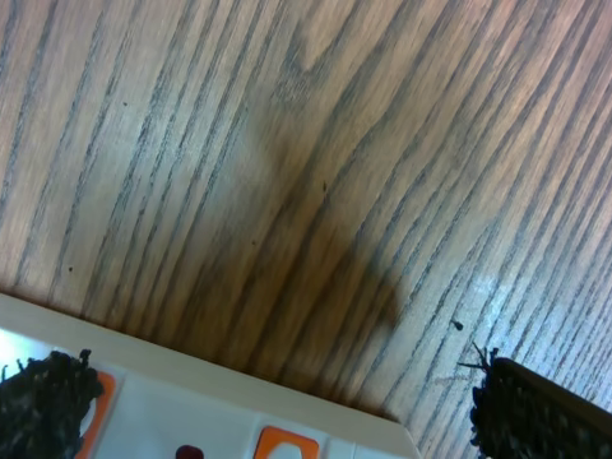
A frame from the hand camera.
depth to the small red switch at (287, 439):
104 mm
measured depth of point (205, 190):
114 mm
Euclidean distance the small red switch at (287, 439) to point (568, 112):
116 mm
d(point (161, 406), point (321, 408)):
44 mm
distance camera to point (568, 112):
117 mm
